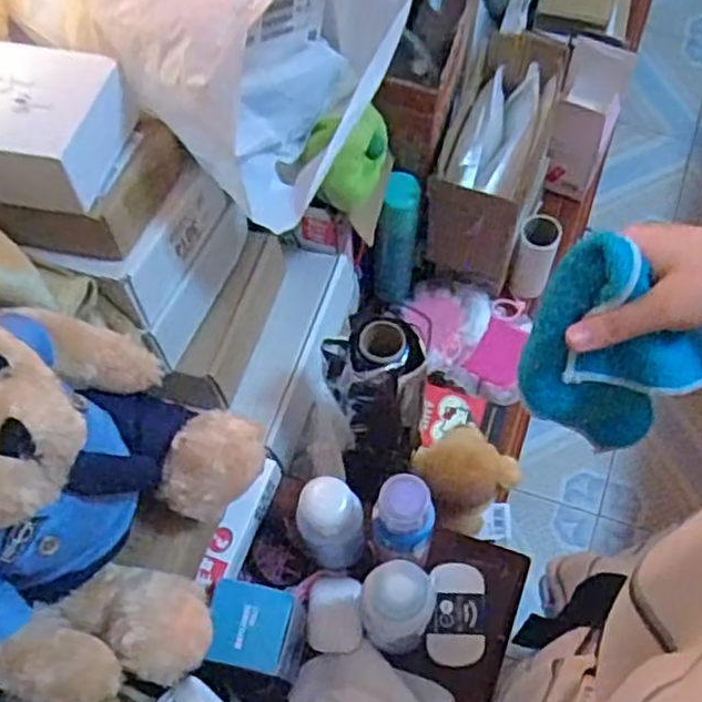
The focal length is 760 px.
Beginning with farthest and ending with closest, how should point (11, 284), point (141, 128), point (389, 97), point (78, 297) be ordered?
point (389, 97), point (141, 128), point (78, 297), point (11, 284)

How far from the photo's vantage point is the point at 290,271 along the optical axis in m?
0.739

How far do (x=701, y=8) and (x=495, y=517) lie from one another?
1.711m

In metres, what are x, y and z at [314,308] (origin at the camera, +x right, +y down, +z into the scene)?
(-0.032, -0.033, 0.723)

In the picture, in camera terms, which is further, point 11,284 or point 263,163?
point 263,163

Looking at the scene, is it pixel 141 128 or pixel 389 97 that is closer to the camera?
pixel 141 128

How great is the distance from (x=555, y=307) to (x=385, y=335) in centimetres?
16.7

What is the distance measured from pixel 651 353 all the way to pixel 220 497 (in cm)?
25.8

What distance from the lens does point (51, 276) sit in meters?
0.536

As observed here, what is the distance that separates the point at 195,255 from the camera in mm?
626

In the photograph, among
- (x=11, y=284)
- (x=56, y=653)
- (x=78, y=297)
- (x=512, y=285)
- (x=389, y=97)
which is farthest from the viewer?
(x=512, y=285)

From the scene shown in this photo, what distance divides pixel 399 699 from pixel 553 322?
31.7 cm

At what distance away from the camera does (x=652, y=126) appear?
71.24 inches

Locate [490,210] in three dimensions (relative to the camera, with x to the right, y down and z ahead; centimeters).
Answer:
(13.7, -12.9, 76.1)

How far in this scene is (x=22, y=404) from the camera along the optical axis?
29.9cm

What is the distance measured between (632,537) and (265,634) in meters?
1.064

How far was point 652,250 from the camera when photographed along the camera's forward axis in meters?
0.409

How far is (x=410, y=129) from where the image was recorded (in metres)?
0.738

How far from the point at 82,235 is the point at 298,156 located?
18.6 cm

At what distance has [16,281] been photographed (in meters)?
0.465

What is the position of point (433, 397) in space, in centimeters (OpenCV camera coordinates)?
(9.3, 5.8, 85.1)

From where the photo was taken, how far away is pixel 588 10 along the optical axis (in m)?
1.117

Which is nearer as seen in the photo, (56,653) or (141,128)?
(56,653)
